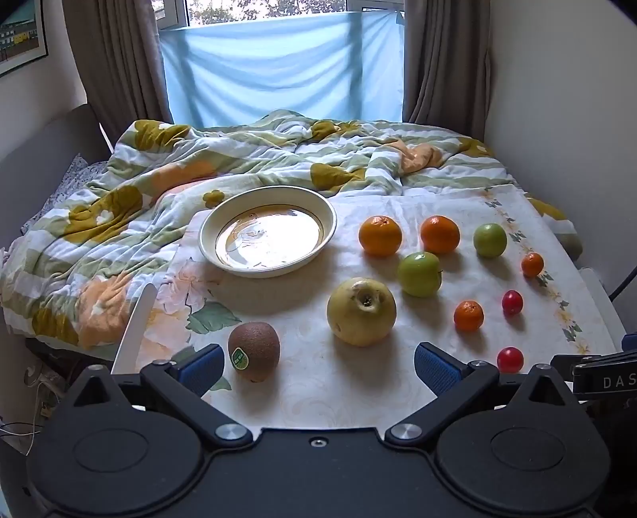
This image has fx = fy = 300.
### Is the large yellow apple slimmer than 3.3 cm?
No

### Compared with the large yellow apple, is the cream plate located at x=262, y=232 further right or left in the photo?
Left

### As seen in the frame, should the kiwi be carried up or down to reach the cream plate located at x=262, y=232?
Up

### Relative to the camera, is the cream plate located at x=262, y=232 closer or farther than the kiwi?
Farther

